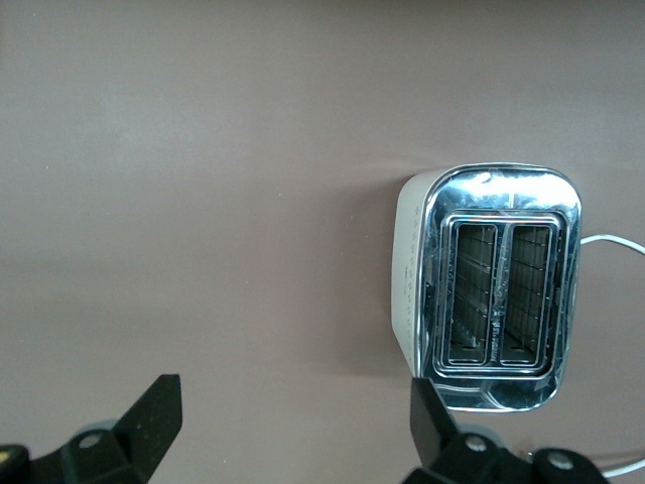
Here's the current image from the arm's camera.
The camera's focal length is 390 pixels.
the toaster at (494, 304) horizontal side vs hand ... Right
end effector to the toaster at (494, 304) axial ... 8.6 inches
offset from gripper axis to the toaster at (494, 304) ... Right: 7.1 inches, down: 1.0 inches
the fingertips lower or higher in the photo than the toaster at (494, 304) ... Lower
